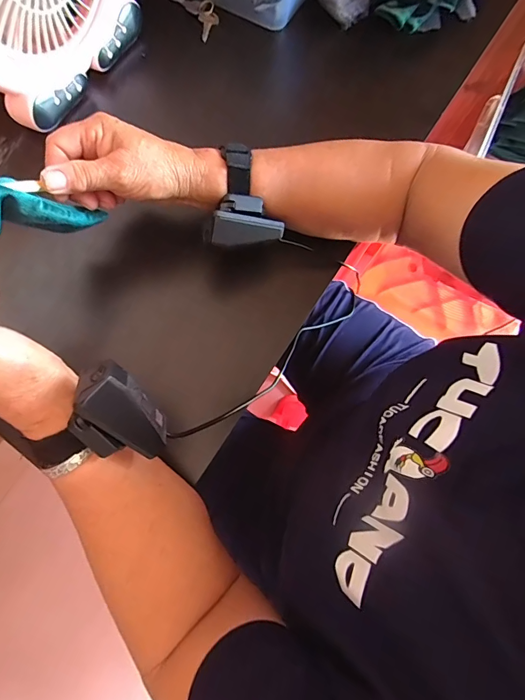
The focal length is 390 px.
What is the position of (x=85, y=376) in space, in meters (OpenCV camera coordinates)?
(-0.108, 0.015, 0.220)

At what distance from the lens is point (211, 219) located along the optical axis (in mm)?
310

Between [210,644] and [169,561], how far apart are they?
5.2 centimetres

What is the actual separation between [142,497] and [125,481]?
0.059 ft

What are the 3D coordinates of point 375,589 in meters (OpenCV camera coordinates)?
(0.053, 0.118, 0.212)

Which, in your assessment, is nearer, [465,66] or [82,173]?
[82,173]

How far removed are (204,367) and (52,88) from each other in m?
0.35

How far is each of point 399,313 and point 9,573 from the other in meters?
1.20

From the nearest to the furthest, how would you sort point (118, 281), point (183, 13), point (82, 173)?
point (82, 173), point (118, 281), point (183, 13)

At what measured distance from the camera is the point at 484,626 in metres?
0.17

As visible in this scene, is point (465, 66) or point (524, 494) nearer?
point (524, 494)

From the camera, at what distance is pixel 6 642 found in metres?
0.97

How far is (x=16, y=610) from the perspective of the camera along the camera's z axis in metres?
1.01

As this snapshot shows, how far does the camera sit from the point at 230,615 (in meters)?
0.27

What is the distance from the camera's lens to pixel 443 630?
0.18m

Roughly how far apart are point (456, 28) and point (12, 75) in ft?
1.72

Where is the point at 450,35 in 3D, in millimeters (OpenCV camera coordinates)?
(227, -394, 482)

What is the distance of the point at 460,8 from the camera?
1.560ft

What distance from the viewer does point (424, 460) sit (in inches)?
9.45

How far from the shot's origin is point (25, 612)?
102.0cm

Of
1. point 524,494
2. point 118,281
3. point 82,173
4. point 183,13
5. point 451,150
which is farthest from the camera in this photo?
point 183,13

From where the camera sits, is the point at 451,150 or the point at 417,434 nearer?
the point at 417,434

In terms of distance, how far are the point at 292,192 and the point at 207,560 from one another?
0.982 feet
